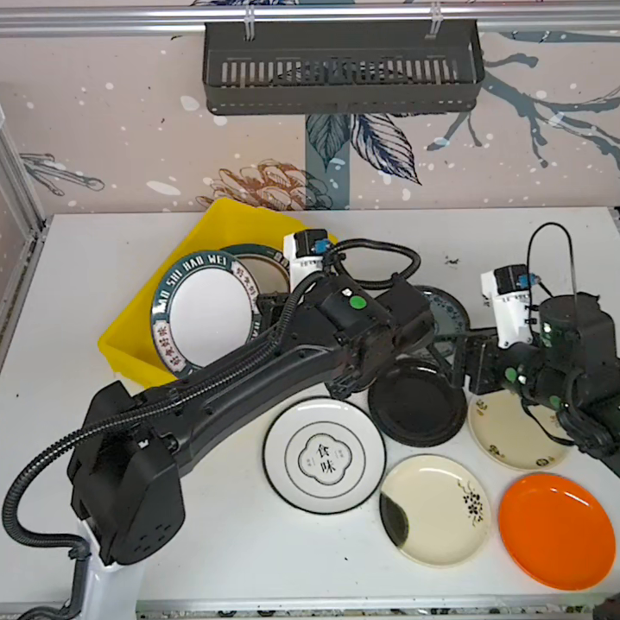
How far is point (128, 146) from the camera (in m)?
1.175
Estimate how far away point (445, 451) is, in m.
0.922
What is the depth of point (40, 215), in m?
1.279
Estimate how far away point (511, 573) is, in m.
0.816
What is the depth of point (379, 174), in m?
1.237
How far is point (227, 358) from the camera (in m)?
0.533
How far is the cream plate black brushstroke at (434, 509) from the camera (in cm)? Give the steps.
Opposite edges: (384, 534), (483, 484)
Actual size: about 15.8 cm
Apparent size = sqrt((483 - 384)^2 + (534 - 484)^2) = 111 px
Focal length: about 630 px
Depth = focal length * actual size / apparent size = 630 * 15.8 / 111 = 89.7 cm
